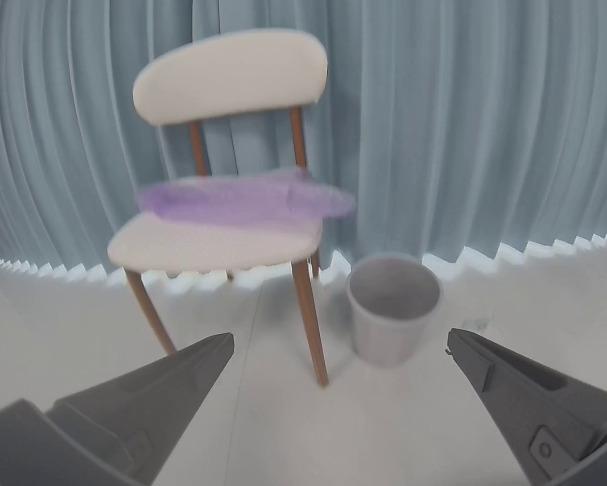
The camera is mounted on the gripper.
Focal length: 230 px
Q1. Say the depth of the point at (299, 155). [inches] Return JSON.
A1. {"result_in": 24.8}

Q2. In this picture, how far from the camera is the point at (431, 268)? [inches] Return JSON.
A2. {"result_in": 33.2}

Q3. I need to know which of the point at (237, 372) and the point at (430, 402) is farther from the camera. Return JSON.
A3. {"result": "point at (237, 372)"}

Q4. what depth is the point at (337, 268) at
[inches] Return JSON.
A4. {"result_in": 36.5}

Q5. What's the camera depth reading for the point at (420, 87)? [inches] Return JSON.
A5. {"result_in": 19.5}

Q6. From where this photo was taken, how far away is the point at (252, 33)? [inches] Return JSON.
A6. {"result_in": 17.0}

